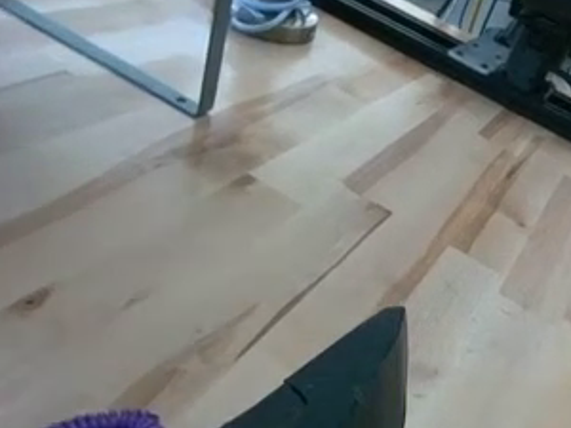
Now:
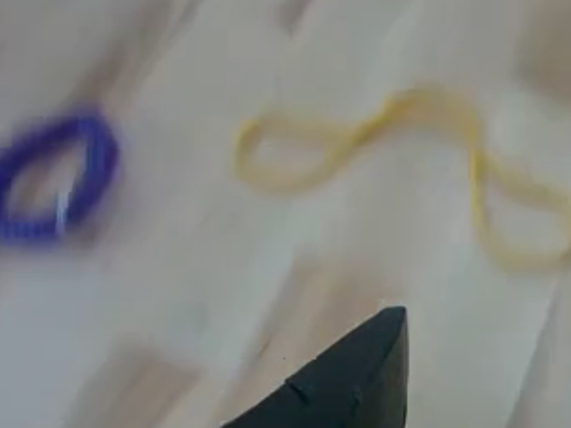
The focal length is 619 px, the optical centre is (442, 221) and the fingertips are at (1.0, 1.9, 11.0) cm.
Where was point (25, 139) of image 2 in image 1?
[75, 426]
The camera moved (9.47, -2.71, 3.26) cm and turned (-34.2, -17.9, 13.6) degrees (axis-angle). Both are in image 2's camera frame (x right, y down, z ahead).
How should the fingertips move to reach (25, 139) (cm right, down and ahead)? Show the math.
In image 1: (75, 426)
Lens distortion: small
With the camera's turn undone = (75, 426) rotated by (34.2, 17.9, -13.6) degrees = (320, 93)
Parallax in x = 320 - 25 = 295 px
Pixels from centre = 320 - 442 = -122 px
Depth = (focal length × move right - pixels from centre × move ahead) / parallax = (619 × 9.47 - (-122) × 3.26) / 295 = (5861.93 - (-397.72)) / 295 = 6259.65 / 295 = 21.2 cm
Right of the camera ≈ -14.5 cm
Down from the camera ≈ -2.8 cm
Offset = (right, down, depth) - fingertips = (-14.5, -2.8, 21.2) - (1.0, 1.9, 11.0) = (-15.5, -4.7, 10.2) cm
If I closed now, would that point be between the fingertips? no
